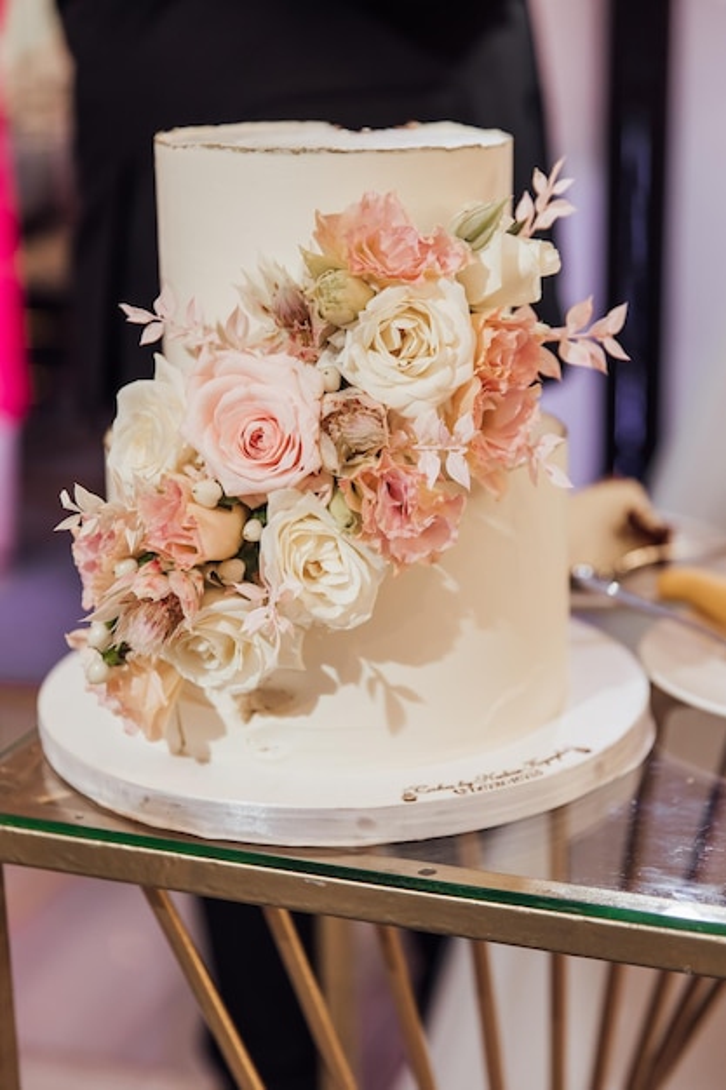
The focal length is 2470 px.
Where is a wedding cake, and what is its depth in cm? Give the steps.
Location: (335, 462)
Endpoints: (262, 838), (382, 133)
Size in the image = sqrt((382 - 262)^2 + (838 - 133)^2) = 715 px
Physical size ≈ 30.8 cm
Distance = focal length * physical size / size in the image = 2470 * 30.8 / 715 = 106.4 cm
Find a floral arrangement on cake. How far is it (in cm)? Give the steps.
Location: (315, 446)
Endpoints: (86, 671), (566, 201)
Size in the image = sqrt((566 - 86)^2 + (671 - 201)^2) = 672 px
Physical size ≈ 28.5 cm
Distance = focal length * physical size / size in the image = 2470 * 28.5 / 672 = 104.8 cm
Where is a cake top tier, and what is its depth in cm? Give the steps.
Location: (329, 136)
Endpoints: (159, 136), (510, 140)
Size in the image = sqrt((510 - 159)^2 + (140 - 136)^2) = 351 px
Physical size ≈ 16.2 cm
Distance = focal length * physical size / size in the image = 2470 * 16.2 / 351 = 114.0 cm
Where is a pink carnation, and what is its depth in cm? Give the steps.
Location: (387, 242)
Endpoints: (317, 225), (467, 263)
Size in the image = sqrt((467 - 317)^2 + (263 - 225)^2) = 155 px
Physical size ≈ 6.5 cm
Distance = focal length * physical size / size in the image = 2470 * 6.5 / 155 = 103.6 cm
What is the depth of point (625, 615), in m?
1.30
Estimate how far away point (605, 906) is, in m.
1.00
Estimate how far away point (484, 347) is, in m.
1.05
